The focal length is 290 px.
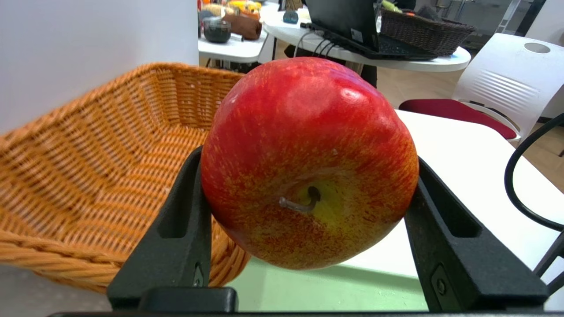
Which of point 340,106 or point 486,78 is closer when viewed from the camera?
point 340,106

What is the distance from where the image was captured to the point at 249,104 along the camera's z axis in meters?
0.080

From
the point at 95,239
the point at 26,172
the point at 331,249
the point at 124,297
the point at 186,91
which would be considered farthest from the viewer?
the point at 186,91

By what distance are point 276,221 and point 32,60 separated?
0.829ft

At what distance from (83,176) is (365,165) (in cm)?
27.3

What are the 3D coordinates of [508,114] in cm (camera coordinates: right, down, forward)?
(110.9, -22.6, 137.4)

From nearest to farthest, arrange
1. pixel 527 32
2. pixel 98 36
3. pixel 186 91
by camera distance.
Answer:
pixel 98 36, pixel 186 91, pixel 527 32

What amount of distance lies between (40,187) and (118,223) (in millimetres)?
64

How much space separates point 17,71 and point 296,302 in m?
0.276

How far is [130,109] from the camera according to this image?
0.325m

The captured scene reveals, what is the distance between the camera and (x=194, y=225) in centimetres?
8.4

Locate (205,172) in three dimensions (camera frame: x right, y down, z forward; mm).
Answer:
(-24, 4, 91)

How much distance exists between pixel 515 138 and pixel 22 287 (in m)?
1.646

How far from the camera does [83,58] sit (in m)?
0.271

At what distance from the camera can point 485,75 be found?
1.436 meters

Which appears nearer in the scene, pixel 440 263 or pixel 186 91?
pixel 440 263

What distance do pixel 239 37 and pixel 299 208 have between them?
85.7 cm

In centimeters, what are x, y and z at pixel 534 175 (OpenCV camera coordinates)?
(37.1, 2.3, 41.3)

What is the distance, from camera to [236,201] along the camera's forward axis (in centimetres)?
8.8

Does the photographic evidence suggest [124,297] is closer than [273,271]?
Yes

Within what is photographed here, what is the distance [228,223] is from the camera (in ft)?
0.311

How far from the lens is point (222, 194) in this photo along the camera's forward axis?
89 mm

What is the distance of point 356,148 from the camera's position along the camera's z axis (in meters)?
0.080
